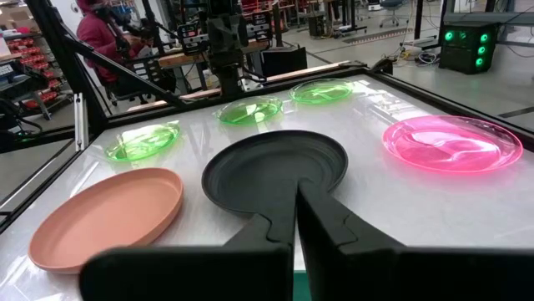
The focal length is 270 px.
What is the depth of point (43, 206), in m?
0.418
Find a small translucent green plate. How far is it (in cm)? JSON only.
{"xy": [321, 91], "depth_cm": 64.9}
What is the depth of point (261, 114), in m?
0.593
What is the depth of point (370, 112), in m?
0.513
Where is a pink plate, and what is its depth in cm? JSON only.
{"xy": [444, 143], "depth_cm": 38.1}
